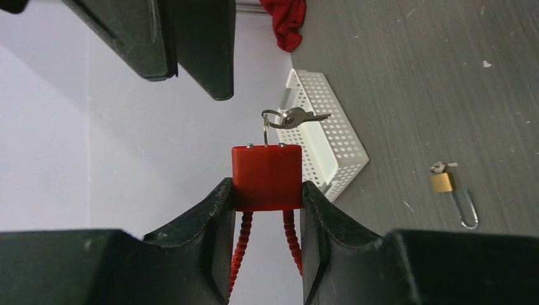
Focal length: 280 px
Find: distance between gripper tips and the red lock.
25 millimeters

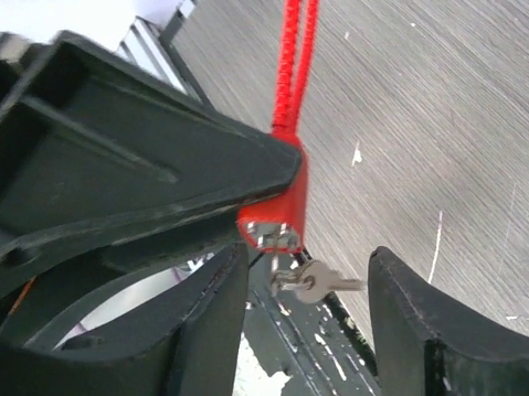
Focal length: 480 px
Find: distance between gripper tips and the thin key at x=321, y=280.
30 millimeters

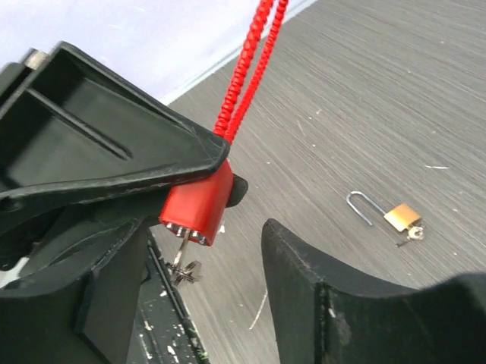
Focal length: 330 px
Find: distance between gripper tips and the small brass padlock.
332 millimeters

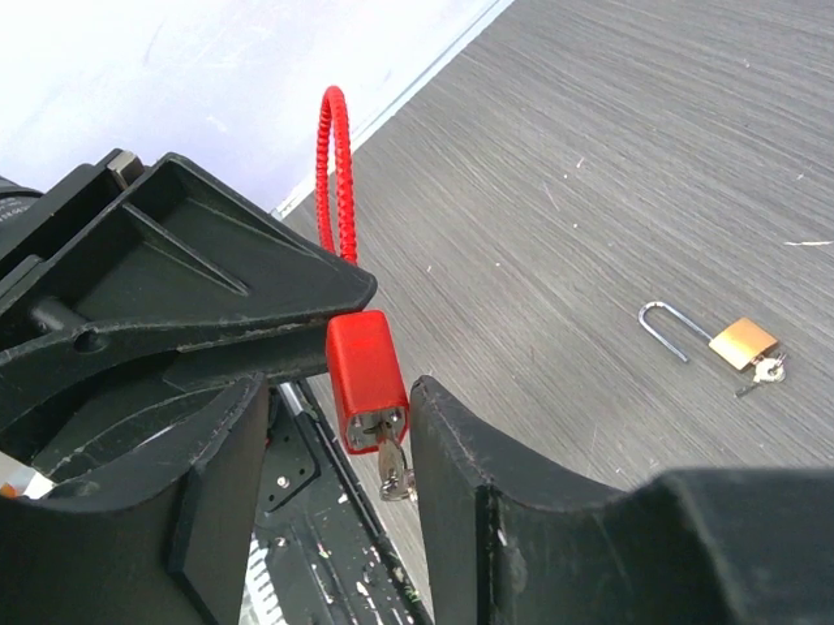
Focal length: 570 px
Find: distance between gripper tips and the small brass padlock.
342 millimeters

